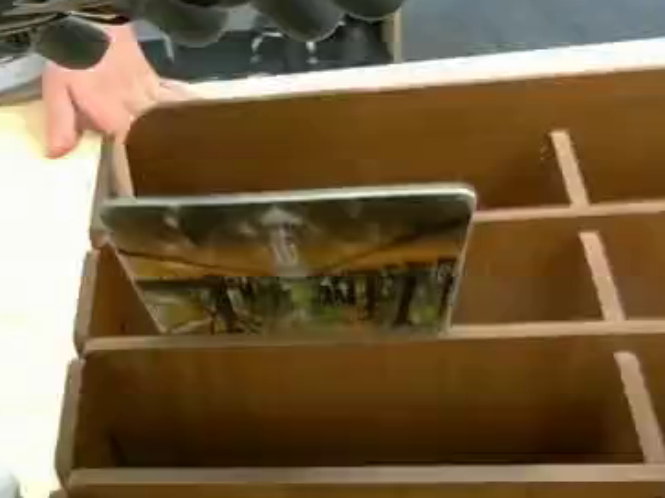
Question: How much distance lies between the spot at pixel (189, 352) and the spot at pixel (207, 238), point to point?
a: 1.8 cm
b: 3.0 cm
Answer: b

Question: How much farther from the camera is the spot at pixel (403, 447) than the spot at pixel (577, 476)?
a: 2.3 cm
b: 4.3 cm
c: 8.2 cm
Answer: a

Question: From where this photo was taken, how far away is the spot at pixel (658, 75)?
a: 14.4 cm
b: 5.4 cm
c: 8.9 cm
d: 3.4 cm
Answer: a

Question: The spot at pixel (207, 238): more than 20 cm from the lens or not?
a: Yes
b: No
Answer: b

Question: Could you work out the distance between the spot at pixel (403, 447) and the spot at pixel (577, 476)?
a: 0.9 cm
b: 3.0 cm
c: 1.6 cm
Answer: b

